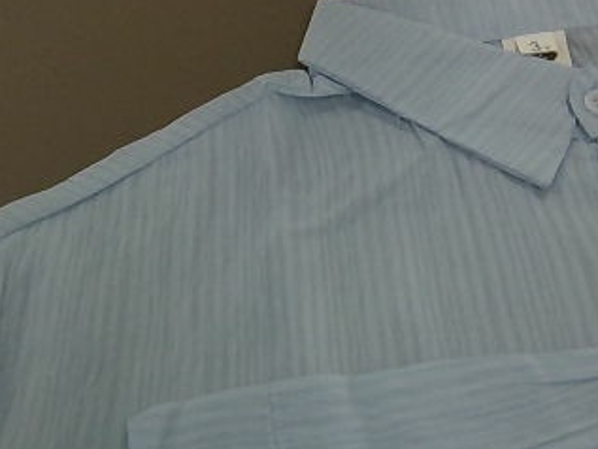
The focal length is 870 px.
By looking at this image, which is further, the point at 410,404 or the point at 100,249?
the point at 100,249

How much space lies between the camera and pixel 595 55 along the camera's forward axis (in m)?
0.368

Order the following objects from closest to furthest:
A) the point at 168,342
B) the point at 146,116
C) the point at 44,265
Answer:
1. the point at 168,342
2. the point at 44,265
3. the point at 146,116

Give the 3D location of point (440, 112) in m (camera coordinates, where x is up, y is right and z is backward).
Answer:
(0.046, 0.058, -0.360)

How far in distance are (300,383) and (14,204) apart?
0.148 metres

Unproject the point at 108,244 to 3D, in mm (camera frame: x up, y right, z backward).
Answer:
(-8, -76, -343)

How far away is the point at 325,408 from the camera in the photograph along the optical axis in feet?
0.966

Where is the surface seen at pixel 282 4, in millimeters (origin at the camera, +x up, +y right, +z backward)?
(105, -8, -412)

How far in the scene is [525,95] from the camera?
360mm

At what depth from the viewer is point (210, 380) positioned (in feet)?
1.002

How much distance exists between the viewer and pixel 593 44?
37.3cm

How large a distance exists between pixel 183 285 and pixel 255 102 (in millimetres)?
94

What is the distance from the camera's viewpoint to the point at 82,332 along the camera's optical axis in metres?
0.322

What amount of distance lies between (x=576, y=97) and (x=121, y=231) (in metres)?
0.190

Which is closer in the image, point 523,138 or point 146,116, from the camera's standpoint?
point 523,138

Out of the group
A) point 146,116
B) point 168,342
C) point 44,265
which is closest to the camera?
point 168,342

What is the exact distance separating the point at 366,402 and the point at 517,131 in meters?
0.129

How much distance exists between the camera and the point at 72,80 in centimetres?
40.1

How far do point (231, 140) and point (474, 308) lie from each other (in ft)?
0.408

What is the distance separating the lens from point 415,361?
0.301 m

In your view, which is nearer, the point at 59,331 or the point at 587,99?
the point at 59,331

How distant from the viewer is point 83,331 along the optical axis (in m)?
0.322

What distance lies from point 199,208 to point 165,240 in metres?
0.019
